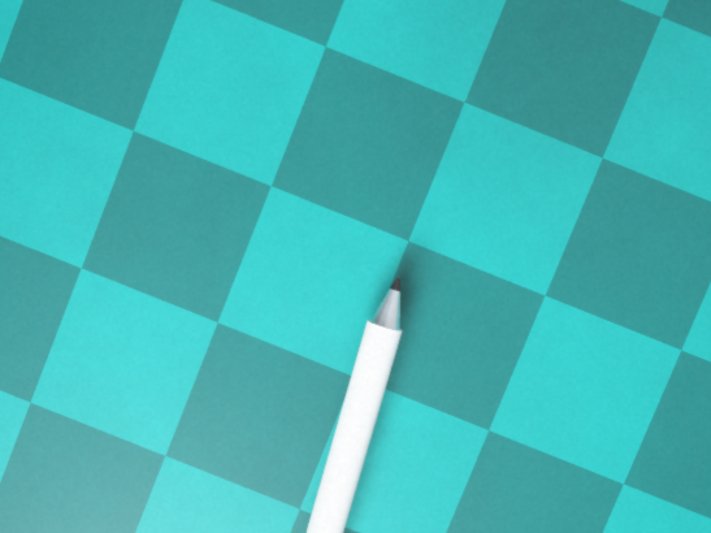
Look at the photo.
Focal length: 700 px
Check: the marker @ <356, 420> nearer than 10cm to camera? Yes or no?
No.
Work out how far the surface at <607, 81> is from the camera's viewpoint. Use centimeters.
Approx. 21.5cm.
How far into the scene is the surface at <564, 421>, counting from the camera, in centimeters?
Approx. 22.2cm.
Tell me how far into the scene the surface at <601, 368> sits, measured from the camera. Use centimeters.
Approx. 22.1cm.
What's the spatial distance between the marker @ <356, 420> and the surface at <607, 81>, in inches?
Approx. 5.0in.
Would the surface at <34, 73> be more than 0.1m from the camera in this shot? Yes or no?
Yes.
